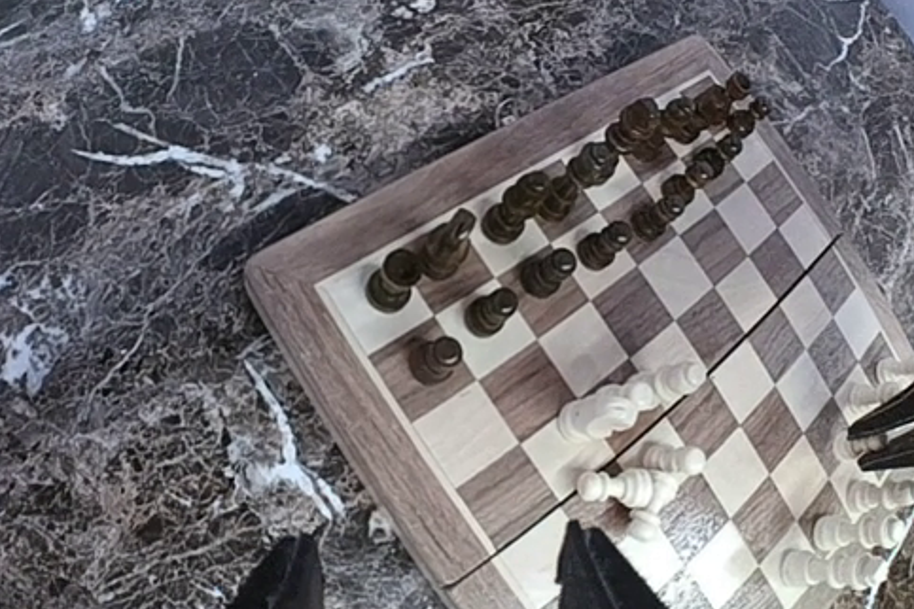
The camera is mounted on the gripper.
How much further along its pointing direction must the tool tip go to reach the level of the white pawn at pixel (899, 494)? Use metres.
Approx. 0.096 metres.

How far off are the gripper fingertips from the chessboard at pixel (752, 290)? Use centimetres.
Approx. 25.1 centimetres.

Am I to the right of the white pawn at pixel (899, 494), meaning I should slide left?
No.

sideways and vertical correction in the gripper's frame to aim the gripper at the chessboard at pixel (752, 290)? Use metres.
0.155 metres right, 0.062 metres down.

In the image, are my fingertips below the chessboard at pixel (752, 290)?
Yes.

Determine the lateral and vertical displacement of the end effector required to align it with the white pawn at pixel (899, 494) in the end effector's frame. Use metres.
0.219 metres right, 0.124 metres down.

